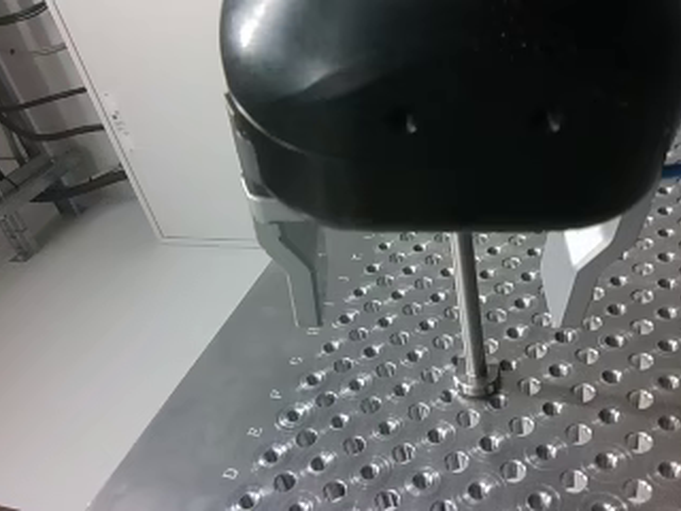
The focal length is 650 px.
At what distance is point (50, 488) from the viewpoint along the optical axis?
1.225 meters

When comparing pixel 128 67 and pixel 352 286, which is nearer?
pixel 352 286

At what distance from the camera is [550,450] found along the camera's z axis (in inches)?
8.83

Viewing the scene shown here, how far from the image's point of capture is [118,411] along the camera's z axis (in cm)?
135.1

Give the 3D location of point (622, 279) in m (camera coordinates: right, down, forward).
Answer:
(0.130, 0.011, 0.291)

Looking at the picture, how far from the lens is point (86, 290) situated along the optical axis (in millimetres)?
1748

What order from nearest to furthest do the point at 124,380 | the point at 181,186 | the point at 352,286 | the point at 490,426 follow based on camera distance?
the point at 490,426, the point at 352,286, the point at 124,380, the point at 181,186

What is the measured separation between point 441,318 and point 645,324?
0.287 feet

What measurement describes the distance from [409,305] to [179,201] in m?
1.496

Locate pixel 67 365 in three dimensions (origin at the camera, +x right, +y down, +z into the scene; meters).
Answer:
(-0.614, 0.248, 1.509)

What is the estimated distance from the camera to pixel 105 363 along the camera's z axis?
1489mm

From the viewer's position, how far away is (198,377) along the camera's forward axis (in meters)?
0.297

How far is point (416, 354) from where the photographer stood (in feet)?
0.913

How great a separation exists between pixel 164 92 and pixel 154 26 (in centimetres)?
15.3

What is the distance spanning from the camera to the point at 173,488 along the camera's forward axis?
0.816 feet

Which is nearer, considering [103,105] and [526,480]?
[526,480]

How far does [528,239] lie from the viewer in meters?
0.329

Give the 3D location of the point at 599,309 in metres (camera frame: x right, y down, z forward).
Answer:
(0.113, 0.024, 0.276)

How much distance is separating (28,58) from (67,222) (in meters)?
0.490

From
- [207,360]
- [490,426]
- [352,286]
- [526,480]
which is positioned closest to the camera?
[526,480]

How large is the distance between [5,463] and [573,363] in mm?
1335

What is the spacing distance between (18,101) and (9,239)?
0.404 metres

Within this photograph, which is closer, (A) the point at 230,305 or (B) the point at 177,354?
(B) the point at 177,354
